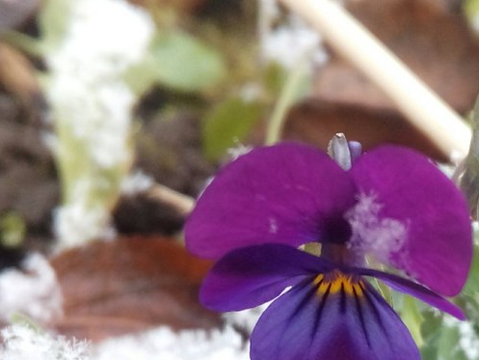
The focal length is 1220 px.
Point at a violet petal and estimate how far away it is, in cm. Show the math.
Location: (269, 201)
Endpoints: (184, 230), (348, 174)
Size in the image = √((348 − 184)² + (230 − 174)²) = 173 px
Actual size ≈ 1.6 cm
Distance = focal length × actual size / size in the image = 1220 × 1.6 / 173 = 11.3 cm
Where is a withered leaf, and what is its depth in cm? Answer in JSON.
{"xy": [426, 58], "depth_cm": 20.5}
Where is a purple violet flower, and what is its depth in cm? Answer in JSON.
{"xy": [337, 280], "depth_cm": 12.7}
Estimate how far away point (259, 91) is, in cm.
20.5
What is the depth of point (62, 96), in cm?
19.3
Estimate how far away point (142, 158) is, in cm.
19.4
